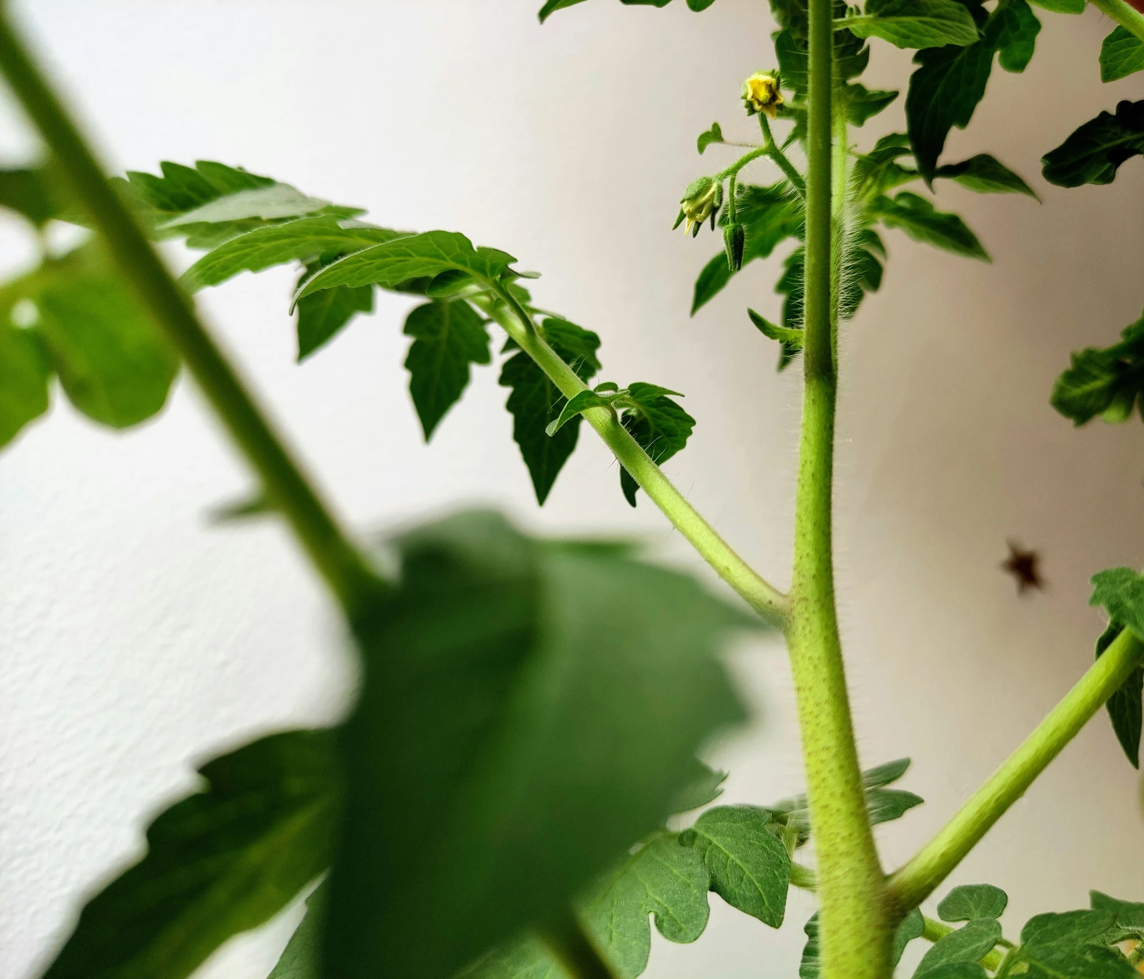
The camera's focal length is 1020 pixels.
> How far away does the hairy green stem seen at (x=646, y=471) sit from the point where this was shot, in meters? Just the number.
0.216
> I'd like the distance from the camera to the serrated green leaf seen at (x=284, y=248). In meters, please. Just the number.
0.211
> What's the camera depth reading for the surface at (x=933, y=19), in meters? Just the number.
0.216
> Seen from the camera, which is farther off, the surface at (x=728, y=648) or the surface at (x=134, y=394)?
surface at (x=134, y=394)
> What's the camera's distance to the surface at (x=294, y=512), in meters? Just the number.
0.090
> What distance is there between the hairy green stem seen at (x=646, y=471) and the serrated green leaf seen at (x=284, y=248), in meters? Just the number.
0.089
